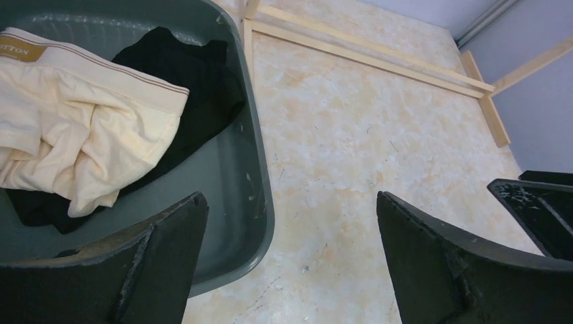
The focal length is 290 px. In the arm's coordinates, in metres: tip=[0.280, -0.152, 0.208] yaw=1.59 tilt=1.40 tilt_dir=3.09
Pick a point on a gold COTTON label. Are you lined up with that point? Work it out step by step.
Gold COTTON label: pixel (17, 50)
Where the gripper would land if lowered vertically: (221, 262)
Error right in the picture ≈ -0.221 m
Error up in the picture ≈ 0.169 m
Picture right, in the arm's axes = (cos(yaw), sin(yaw)) = (cos(1.59), sin(1.59)) = (-0.019, 1.000)
Picture up, in the arm's axes = (-sin(yaw), cos(yaw)) = (-1.000, -0.019)
Move = error right * picture right + error up * picture up = -0.221 * (-0.019, 1.000) + 0.169 * (-1.000, -0.019) = (-0.165, -0.224) m
Target = tip + move = (0.280, -0.152) + (-0.165, -0.224) = (0.115, -0.376) m
Distance to move = sqrt((-0.165)^2 + (-0.224)^2) = 0.278 m
Lined up (within 0.02 m)? 0.278 >= 0.02, so no
